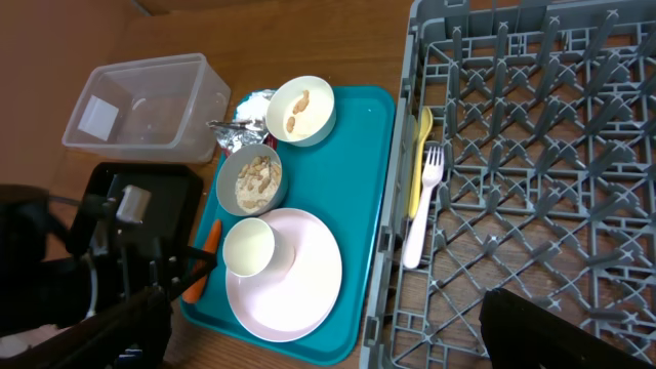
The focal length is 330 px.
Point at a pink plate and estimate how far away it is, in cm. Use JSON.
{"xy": [281, 309], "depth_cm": 47.5}
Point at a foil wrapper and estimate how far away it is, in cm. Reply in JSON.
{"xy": [233, 138], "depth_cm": 57.3}
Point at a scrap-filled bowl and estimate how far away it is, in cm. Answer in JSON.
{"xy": [249, 194], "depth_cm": 55.2}
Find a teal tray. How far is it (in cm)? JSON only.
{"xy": [338, 168], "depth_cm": 51.8}
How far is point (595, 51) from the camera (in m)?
0.41
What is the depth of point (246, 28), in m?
0.72
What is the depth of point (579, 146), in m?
0.40
